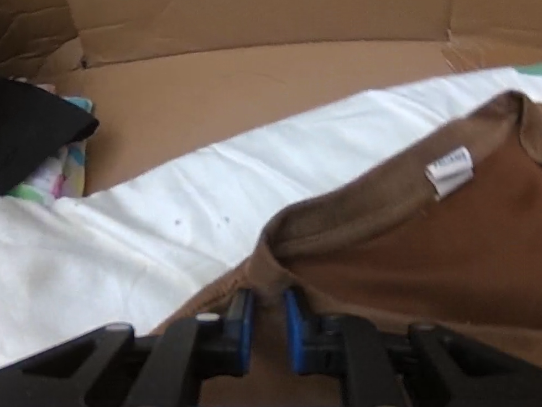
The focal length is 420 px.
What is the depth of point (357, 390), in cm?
6.6
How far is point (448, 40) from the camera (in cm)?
29.2
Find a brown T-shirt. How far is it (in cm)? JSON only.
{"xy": [464, 271], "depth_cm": 15.3}
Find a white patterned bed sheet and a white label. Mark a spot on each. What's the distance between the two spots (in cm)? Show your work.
White patterned bed sheet: at (20, 252), depth ≈ 14.1 cm
White label: at (451, 170), depth ≈ 17.4 cm
Difference in the image plane ≈ 18.3 cm
Depth difference = 17.4 - 14.1 = 3.3 cm
Straight-line distance = √(difference in the image plane² + depth difference²) = √(18.3² + 3.3²) = 18.6 cm
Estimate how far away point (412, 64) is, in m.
0.272
